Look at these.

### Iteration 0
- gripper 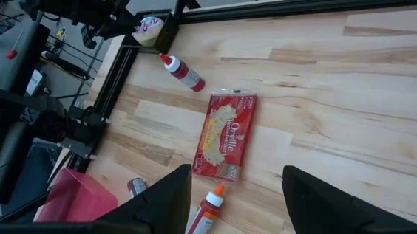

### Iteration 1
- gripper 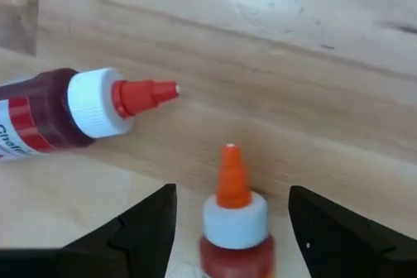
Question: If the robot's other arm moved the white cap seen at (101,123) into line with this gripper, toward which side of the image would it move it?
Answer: Right.

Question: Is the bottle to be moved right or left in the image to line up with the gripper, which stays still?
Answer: Right.

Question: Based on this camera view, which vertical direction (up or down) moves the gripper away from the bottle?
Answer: Down.

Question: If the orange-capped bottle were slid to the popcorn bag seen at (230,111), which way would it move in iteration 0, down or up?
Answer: Up.

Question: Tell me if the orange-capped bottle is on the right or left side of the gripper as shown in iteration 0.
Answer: Left.

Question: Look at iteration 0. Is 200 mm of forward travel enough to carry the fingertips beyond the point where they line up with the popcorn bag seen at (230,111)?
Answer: No.

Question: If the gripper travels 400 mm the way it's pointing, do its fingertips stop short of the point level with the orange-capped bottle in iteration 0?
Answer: No.

